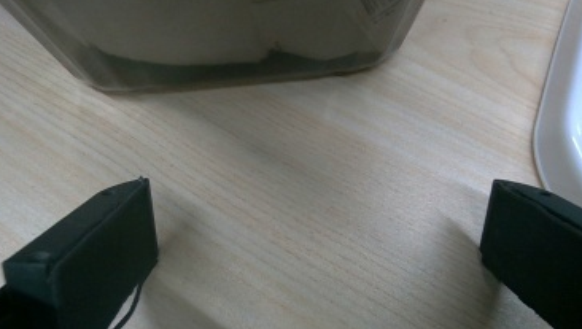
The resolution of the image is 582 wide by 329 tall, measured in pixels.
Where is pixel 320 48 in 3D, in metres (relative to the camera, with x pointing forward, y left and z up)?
(0.113, -0.010, 0.038)

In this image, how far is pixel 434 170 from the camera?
4.34 inches

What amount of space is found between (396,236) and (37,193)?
4.33 inches

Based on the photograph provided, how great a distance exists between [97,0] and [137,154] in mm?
46

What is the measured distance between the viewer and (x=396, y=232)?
0.101m

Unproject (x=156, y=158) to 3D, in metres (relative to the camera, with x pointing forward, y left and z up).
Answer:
(0.112, 0.044, 0.002)

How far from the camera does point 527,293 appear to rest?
0.239 ft

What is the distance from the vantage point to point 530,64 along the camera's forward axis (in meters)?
0.132

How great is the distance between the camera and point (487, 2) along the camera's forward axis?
148 mm

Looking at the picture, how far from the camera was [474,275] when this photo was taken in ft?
0.313

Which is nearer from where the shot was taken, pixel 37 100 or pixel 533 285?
pixel 533 285

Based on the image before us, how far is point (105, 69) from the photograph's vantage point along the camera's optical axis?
0.109 m

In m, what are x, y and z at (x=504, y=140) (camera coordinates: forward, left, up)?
(0.116, -0.071, 0.008)

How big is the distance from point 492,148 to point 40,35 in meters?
0.142

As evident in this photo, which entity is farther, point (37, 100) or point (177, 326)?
point (37, 100)

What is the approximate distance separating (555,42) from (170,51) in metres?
0.146

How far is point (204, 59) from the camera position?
11.1cm

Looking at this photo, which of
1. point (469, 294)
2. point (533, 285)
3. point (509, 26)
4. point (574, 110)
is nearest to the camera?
point (533, 285)

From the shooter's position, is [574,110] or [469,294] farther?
[574,110]

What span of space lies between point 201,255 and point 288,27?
71mm

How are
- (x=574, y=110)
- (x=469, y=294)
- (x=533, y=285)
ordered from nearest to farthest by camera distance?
1. (x=533, y=285)
2. (x=469, y=294)
3. (x=574, y=110)

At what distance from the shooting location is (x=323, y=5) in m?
0.097

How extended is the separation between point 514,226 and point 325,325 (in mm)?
51
